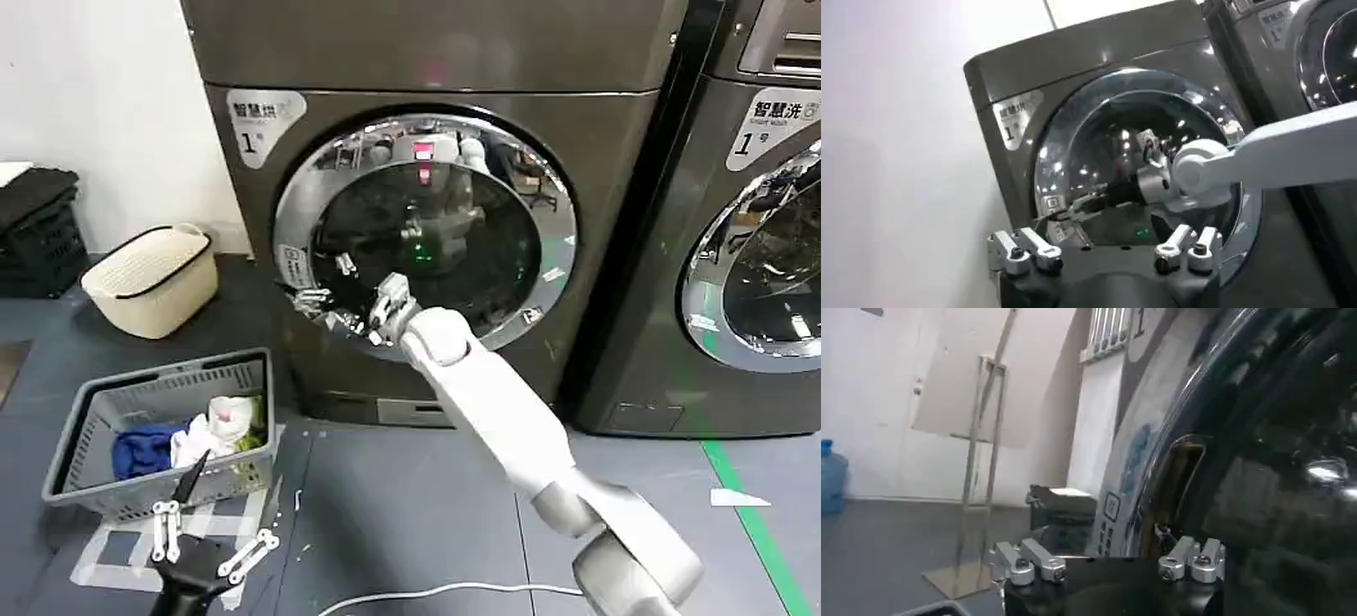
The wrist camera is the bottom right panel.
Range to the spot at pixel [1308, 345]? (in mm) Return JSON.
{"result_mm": 177}

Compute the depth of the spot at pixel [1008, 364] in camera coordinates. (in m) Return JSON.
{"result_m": 1.375}

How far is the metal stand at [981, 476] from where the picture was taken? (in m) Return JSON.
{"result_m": 2.929}

